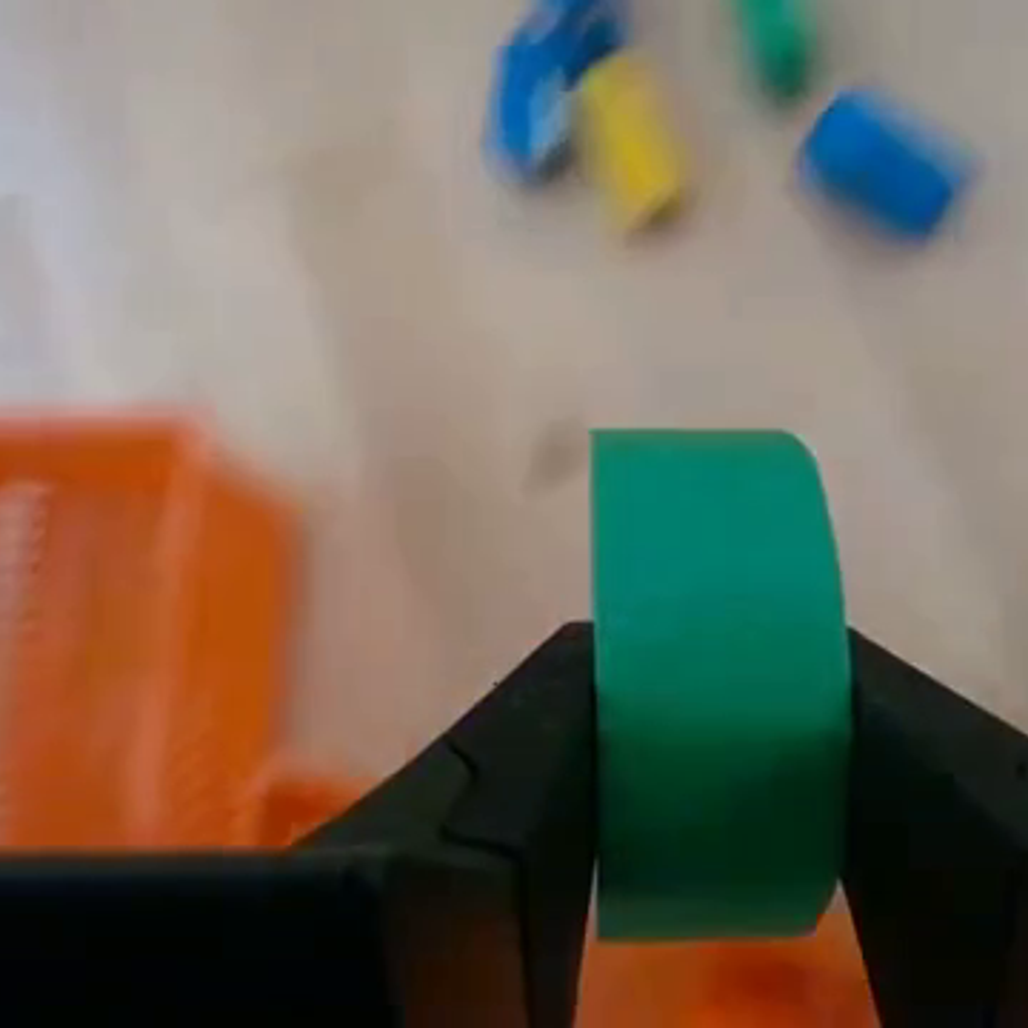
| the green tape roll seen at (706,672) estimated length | 5.3 cm |
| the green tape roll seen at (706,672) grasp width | 2.4 cm |
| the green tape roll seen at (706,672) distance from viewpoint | 8.4 cm |
